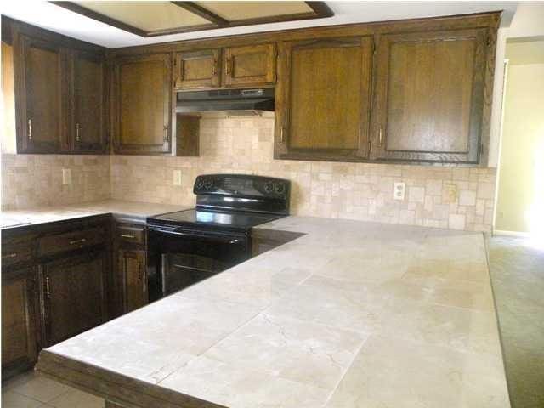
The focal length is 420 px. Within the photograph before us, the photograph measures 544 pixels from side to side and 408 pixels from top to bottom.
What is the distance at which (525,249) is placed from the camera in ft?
18.8

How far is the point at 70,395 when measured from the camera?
2.32m

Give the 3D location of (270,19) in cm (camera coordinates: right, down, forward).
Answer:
(-1, -105, 239)

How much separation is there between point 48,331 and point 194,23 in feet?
6.69

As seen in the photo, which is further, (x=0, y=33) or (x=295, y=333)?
(x=0, y=33)

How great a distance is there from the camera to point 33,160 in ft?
9.70

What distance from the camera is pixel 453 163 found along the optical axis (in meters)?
2.29

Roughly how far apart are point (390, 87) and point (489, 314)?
155 cm

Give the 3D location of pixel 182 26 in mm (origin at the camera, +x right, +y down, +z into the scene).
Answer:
(-549, -1085, 2574)

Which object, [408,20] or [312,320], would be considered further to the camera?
[408,20]

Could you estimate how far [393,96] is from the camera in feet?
7.85

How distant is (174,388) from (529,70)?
7.25 metres

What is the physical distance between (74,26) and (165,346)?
2.43 metres

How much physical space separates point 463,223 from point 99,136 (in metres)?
2.62

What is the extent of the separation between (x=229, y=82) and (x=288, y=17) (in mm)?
611

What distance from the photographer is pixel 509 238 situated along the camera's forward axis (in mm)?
6527

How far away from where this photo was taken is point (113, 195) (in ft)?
11.8

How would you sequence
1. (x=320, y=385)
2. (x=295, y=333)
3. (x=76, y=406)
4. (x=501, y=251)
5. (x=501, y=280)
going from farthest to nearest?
(x=501, y=251)
(x=501, y=280)
(x=76, y=406)
(x=295, y=333)
(x=320, y=385)

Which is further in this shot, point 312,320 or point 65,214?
point 65,214

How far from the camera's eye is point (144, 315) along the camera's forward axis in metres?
1.13

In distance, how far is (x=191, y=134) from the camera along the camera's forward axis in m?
3.15

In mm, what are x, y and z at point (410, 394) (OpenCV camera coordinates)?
(257, 355, 782)

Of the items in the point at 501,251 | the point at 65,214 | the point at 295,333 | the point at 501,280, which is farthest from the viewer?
the point at 501,251
